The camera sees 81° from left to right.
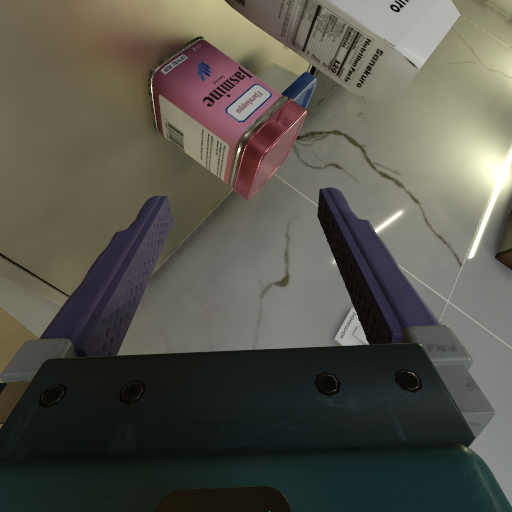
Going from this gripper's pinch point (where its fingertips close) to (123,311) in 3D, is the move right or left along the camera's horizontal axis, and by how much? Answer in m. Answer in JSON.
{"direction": "left", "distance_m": 0.039}

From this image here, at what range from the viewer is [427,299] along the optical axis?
2.380 feet

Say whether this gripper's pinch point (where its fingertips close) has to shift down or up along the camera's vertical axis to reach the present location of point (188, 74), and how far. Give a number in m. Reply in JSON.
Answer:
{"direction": "up", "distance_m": 0.121}

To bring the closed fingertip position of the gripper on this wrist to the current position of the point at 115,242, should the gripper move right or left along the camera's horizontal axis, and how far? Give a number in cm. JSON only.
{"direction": "left", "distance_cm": 5.1}

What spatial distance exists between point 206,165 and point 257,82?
8.5 cm

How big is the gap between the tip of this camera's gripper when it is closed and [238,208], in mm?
550

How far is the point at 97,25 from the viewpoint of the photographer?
0.598 feet

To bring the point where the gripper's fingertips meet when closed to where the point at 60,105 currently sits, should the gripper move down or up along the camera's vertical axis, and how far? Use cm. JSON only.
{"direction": "up", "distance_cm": 7.0}

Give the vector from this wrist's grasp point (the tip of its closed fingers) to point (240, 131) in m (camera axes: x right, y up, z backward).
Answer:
(-0.006, 0.071, -0.072)

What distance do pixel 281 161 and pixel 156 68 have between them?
0.139 metres

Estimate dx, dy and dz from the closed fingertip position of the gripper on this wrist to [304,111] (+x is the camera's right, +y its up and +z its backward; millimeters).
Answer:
(48, 96, -92)

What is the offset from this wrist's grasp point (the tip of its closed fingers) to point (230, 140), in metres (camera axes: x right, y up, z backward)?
(-0.014, 0.066, -0.076)

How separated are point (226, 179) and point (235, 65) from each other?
0.096 metres

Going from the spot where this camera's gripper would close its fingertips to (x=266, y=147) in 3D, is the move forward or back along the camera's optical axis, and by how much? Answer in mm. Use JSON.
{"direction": "forward", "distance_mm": 69}

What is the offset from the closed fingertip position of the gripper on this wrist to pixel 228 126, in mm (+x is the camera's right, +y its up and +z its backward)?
(-15, 75, -73)

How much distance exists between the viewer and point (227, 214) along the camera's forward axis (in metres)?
0.697

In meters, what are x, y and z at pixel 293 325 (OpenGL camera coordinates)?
(0.079, -0.147, -0.636)

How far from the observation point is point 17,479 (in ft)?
0.149

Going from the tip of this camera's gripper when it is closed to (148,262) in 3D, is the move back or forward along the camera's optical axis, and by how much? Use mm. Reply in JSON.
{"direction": "back", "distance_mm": 38}

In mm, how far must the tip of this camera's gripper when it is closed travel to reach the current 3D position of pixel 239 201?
560
